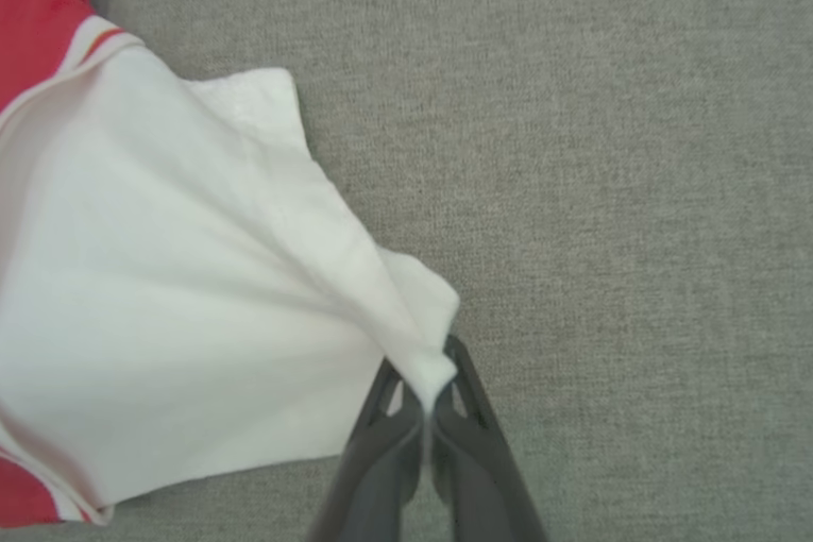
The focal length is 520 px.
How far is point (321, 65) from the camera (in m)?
0.159
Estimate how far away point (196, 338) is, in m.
0.134
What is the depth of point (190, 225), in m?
0.137
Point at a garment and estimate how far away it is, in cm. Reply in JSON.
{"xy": [74, 305], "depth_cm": 13.6}
